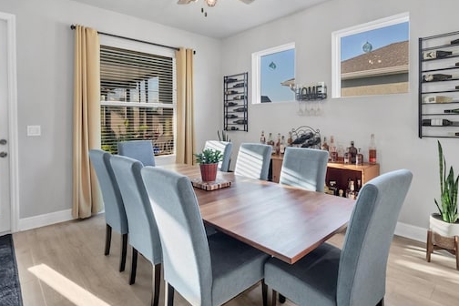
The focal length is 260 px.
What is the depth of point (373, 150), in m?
2.95
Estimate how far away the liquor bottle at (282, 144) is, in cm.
386.1
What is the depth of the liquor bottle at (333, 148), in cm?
318.2
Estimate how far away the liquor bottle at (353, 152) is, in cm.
300.2
